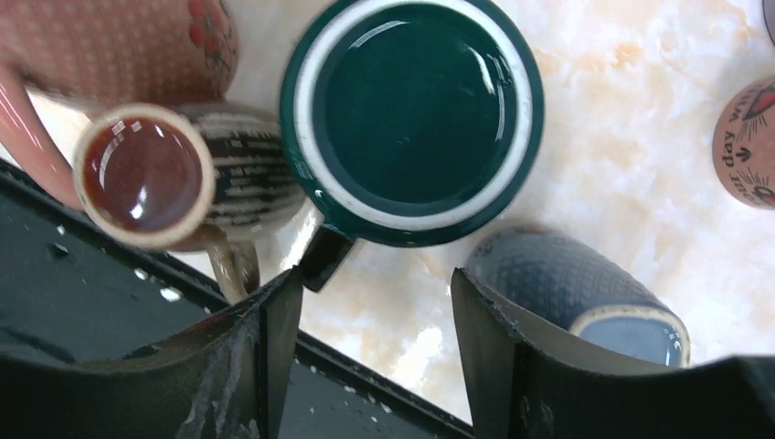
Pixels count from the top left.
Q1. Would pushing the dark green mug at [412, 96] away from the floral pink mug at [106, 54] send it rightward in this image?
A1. yes

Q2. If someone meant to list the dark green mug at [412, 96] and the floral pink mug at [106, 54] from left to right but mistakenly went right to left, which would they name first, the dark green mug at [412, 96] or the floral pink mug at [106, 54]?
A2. the dark green mug

